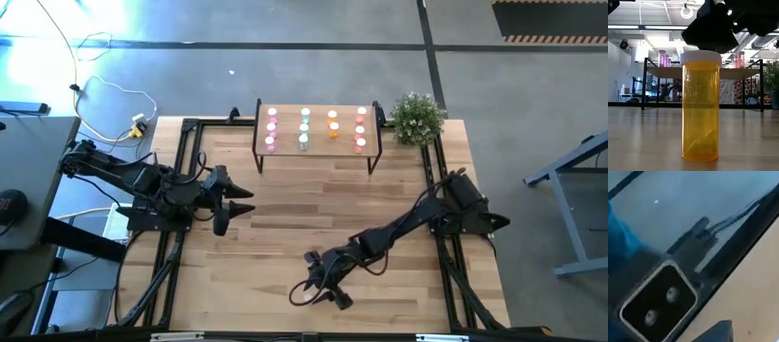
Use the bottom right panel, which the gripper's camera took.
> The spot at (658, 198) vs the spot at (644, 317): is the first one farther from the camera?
Yes
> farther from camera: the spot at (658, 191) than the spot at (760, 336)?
Yes
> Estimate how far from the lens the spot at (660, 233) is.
It's roughly 1.596 m from the lens.
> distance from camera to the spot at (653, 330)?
Its depth is about 0.200 m.
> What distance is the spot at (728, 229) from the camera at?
Estimated at 0.258 m.
